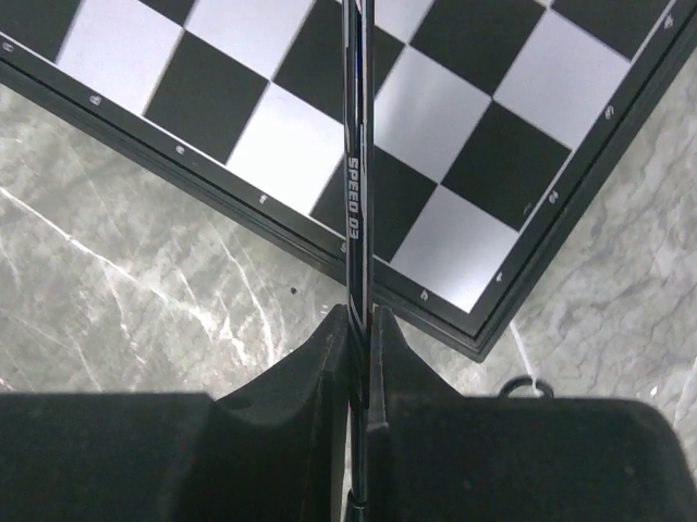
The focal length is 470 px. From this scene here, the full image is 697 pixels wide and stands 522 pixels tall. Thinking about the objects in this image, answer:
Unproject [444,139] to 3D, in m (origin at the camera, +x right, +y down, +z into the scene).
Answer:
(0.035, -0.044, 0.169)

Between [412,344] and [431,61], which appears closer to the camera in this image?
[431,61]

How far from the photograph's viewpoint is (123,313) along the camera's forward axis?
21.5 cm

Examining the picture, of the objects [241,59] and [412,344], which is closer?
[241,59]

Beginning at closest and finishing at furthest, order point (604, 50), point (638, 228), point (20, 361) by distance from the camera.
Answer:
point (604, 50) < point (638, 228) < point (20, 361)

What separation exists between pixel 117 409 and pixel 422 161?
0.151 metres

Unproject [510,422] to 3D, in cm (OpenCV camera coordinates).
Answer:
(1.1, 1.1, 3.2)

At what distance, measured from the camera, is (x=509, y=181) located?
0.170m

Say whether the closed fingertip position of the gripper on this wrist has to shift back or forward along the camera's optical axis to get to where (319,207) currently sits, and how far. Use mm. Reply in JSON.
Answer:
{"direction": "forward", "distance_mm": 29}

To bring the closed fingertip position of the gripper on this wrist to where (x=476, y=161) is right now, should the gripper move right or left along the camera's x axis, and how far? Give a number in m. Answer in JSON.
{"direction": "right", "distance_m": 0.043}

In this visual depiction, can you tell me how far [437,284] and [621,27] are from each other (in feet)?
0.367

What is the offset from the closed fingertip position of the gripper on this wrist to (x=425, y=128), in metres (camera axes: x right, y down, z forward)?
(0.024, -0.066, 0.020)

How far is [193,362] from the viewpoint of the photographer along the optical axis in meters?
0.216

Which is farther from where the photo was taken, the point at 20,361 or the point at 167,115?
the point at 20,361

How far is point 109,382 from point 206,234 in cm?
8.4

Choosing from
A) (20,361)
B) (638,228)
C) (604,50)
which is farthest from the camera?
(20,361)

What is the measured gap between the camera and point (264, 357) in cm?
21.3

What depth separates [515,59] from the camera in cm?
16.2

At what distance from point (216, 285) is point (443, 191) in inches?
4.16

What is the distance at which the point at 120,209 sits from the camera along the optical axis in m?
0.207

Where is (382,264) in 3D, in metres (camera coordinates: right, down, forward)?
(0.013, 0.001, 0.180)

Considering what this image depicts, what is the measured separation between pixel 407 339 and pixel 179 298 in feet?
0.333

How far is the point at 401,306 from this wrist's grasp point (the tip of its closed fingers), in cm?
3.6

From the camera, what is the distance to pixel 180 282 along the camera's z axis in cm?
21.0

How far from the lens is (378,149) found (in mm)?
172

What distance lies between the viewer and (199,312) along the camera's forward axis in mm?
212

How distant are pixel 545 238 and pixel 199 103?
0.136 m
